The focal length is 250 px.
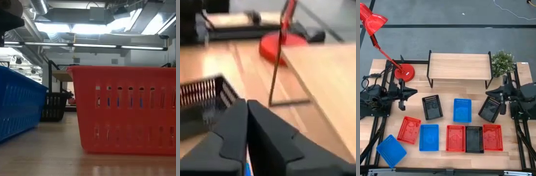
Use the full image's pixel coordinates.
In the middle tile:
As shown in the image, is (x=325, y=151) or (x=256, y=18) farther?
(x=256, y=18)

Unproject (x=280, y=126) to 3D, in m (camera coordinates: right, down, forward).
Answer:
(0.004, 0.012, 0.084)

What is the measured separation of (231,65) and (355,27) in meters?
2.767

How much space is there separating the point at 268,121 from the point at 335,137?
267mm

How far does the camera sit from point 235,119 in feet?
0.288

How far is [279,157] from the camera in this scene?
0.067 metres

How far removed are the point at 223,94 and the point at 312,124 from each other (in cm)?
19.0

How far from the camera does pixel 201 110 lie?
19.84 inches

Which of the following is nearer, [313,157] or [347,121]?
[313,157]

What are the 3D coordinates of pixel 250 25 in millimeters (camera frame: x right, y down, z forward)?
(-60, -207, 813)

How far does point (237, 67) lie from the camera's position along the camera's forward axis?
0.647 meters

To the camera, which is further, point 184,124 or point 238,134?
point 184,124

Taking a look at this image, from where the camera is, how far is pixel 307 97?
23.09 inches

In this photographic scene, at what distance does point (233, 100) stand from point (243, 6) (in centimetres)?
235.4

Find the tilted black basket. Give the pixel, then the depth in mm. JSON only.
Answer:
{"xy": [197, 104], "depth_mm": 513}

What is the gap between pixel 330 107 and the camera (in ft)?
1.201

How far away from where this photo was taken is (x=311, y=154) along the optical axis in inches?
2.67

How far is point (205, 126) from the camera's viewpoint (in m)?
0.456
